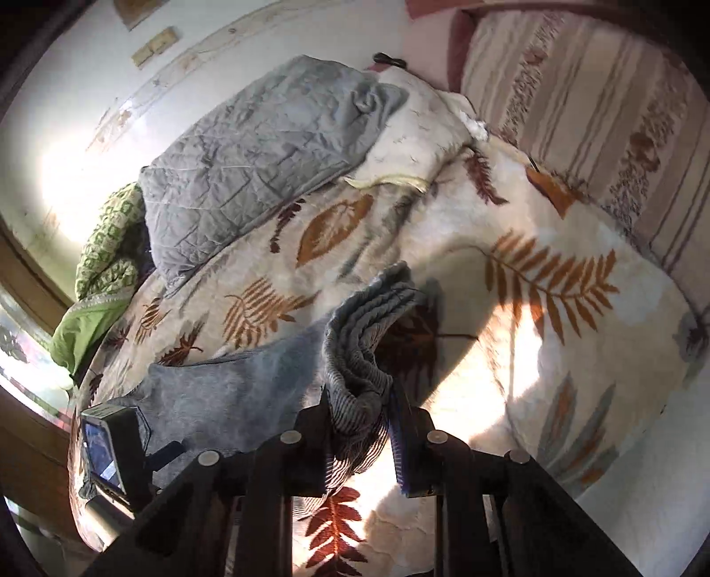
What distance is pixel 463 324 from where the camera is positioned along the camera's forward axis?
232 mm

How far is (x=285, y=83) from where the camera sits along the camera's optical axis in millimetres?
420

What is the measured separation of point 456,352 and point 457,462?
16.5cm

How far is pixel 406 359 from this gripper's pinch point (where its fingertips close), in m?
0.113

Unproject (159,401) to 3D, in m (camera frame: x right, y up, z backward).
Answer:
(-0.285, -0.126, -0.297)

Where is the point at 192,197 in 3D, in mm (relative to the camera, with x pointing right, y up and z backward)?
(-339, 235, -443)

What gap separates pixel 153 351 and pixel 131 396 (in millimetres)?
116

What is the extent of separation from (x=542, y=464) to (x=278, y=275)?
0.391 m

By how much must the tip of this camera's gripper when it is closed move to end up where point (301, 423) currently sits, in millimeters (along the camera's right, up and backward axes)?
(-21, -1, 43)

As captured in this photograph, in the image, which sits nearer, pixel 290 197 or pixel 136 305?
pixel 290 197

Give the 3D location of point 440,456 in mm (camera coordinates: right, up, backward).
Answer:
(23, -41, -68)

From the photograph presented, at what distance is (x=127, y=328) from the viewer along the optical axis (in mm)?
533

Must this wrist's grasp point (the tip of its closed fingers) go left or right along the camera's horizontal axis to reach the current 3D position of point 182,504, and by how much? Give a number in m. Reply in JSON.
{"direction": "left", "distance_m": 0.047}

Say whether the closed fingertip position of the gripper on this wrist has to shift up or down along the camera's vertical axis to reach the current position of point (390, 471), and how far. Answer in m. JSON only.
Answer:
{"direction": "down", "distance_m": 0.082}

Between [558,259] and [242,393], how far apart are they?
362 millimetres

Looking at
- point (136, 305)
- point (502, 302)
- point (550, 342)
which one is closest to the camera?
point (550, 342)

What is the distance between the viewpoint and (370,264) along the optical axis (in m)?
0.300

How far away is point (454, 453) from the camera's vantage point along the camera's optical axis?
0.068 meters

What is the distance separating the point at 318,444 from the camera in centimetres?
7.5

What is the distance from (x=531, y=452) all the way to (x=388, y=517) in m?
0.116

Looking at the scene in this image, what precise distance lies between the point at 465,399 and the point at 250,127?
0.589m

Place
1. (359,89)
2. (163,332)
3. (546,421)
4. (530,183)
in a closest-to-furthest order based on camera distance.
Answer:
1. (546,421)
2. (530,183)
3. (359,89)
4. (163,332)

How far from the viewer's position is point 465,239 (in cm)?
28.4

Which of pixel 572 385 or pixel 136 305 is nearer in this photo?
pixel 572 385

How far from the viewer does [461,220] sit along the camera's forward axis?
1.007 ft

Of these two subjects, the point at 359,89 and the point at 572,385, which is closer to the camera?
the point at 572,385

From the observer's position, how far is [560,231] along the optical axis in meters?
0.230
